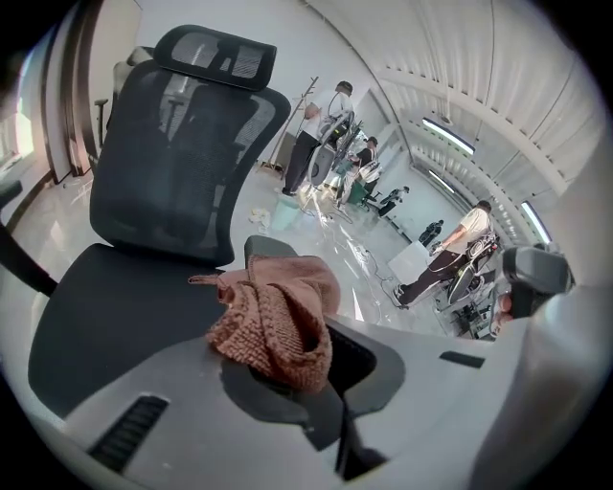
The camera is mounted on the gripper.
the point at (261, 132) to the point at (284, 112) dist (m): 0.10
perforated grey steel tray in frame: No
standing people visible: Yes
